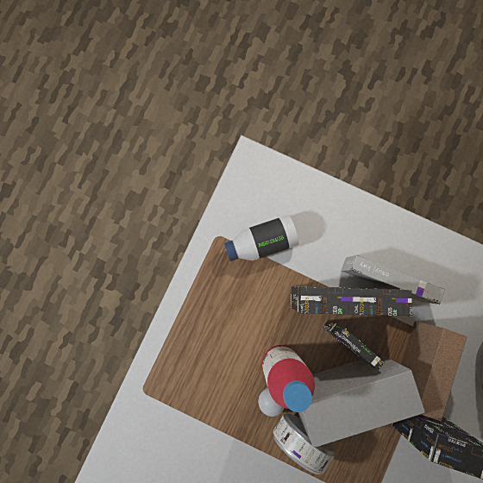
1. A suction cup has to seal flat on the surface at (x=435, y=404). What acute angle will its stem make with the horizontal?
Roughly 90 degrees
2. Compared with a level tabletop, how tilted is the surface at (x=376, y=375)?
Roughly 90 degrees
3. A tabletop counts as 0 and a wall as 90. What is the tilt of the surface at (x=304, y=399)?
Roughly 0 degrees
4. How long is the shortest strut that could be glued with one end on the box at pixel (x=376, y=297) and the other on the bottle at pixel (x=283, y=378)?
Roughly 5.8cm
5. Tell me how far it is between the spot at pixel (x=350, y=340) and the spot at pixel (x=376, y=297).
Roughly 6.5cm
